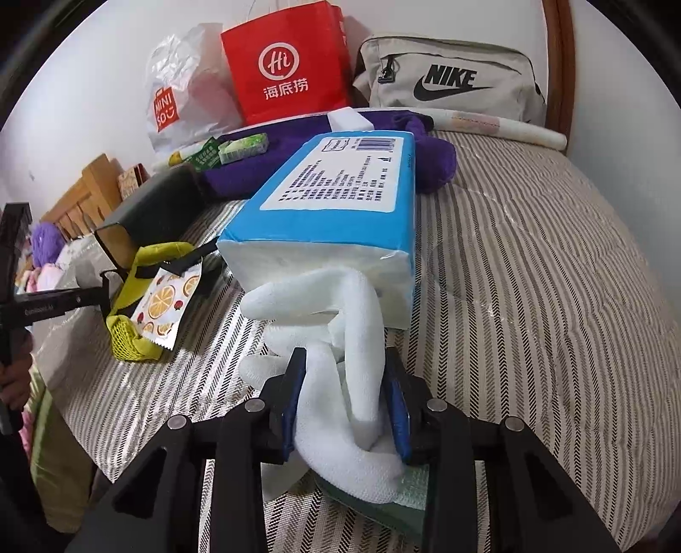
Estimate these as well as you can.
Seen from the camera, the spot at (527,327) lies at a depth of 0.12 m.
The camera is separated from the spot at (250,170) by 0.24 m.
Looking through the camera, the spot at (144,384) is about 0.13 m away.
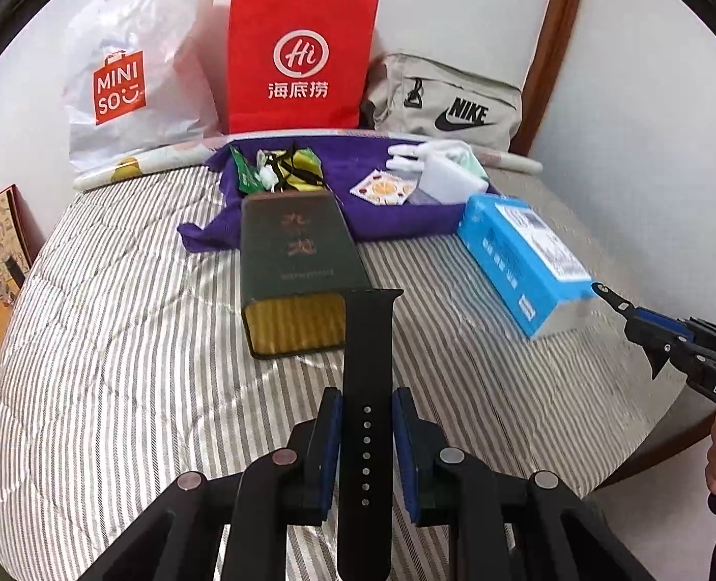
Seen from the camera, the spot at (159,371) lies at a depth of 0.19 m.
The camera is separated from the spot at (398,50) by 0.44 m.
Looking through the camera, the spot at (120,332) is about 0.20 m away.
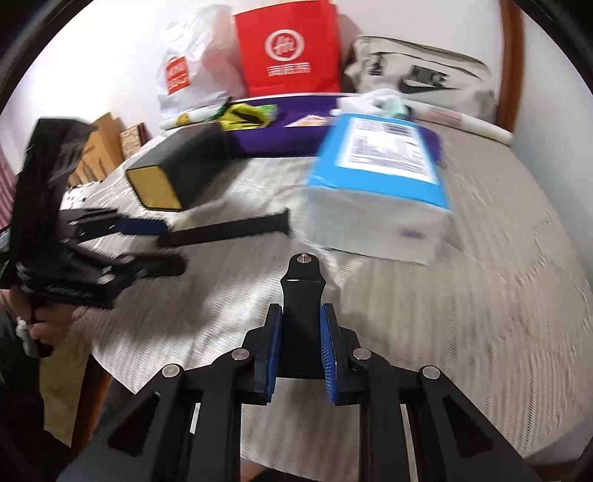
Seen from the camera, the spot at (222,203) lies at a depth of 0.22 m.
The camera is separated from the spot at (317,427) by 0.10 m.
Looking through the camera, the spot at (343,355) is about 0.08 m away.
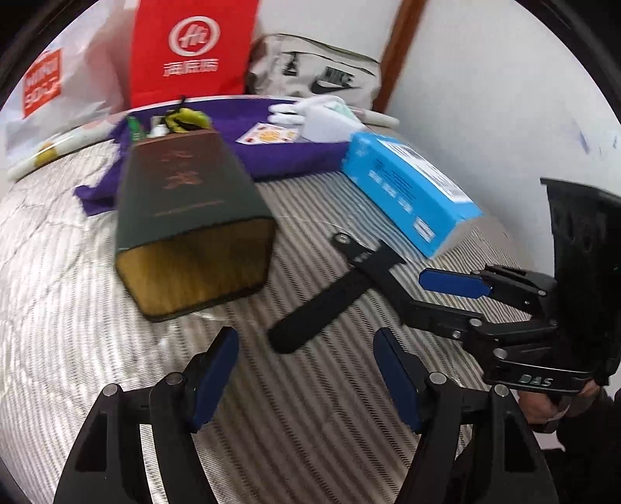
Seen from the camera, the spot at (481,141) lies at a depth of 0.45 m.
The camera is separated from the spot at (486,270) by 0.17 m.
Looking through the camera, the spot at (312,318) is about 0.15 m away.
